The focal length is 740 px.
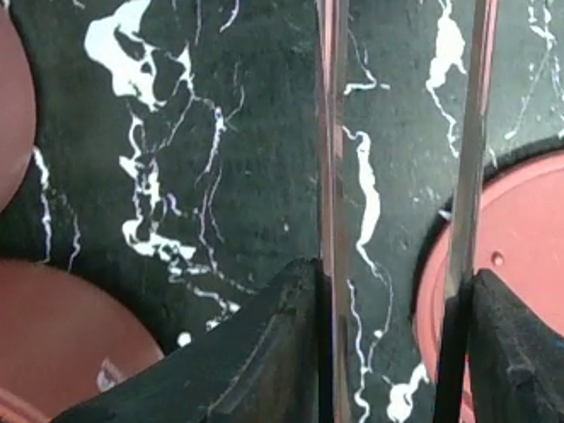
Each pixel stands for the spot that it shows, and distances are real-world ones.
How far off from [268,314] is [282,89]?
190mm

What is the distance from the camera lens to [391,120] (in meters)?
0.292

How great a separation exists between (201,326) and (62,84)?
11.8 cm

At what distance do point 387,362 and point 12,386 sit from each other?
0.156 meters

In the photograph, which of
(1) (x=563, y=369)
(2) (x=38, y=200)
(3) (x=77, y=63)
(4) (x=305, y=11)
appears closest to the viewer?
(1) (x=563, y=369)

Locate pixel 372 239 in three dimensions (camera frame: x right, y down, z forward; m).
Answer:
(0.039, 0.012, 0.312)

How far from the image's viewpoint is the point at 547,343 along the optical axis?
96 millimetres

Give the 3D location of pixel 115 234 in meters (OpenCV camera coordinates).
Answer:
(-0.069, 0.010, 0.328)

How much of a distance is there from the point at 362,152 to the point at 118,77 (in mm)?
100

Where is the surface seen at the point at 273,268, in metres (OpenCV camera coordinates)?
(-0.002, 0.024, 0.323)

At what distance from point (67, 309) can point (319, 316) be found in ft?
0.594

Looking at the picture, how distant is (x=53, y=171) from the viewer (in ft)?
1.052

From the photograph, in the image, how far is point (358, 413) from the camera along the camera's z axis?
0.345 m

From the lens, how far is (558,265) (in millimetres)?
301

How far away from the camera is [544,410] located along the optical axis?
74 millimetres

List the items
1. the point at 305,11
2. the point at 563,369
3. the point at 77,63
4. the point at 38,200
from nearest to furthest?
the point at 563,369, the point at 305,11, the point at 77,63, the point at 38,200

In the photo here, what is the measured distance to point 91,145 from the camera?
31.4cm

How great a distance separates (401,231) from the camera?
0.308m

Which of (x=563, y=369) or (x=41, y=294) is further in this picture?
(x=41, y=294)

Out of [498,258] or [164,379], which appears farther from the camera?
[498,258]

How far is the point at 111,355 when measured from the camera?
0.961 feet

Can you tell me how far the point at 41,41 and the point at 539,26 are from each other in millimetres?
192

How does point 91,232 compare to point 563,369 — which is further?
point 91,232
